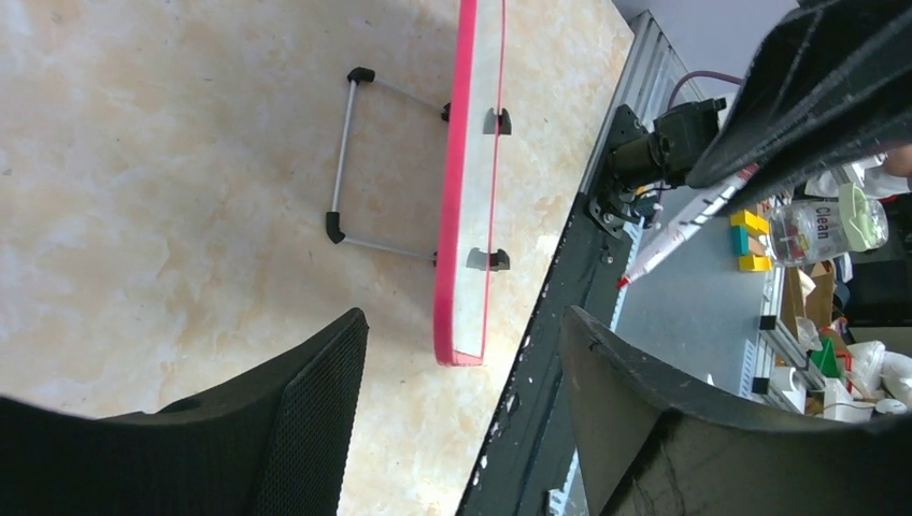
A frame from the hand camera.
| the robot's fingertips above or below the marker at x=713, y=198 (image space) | Below |
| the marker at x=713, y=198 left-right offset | Right: 4 inches |
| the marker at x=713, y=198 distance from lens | 8 inches |
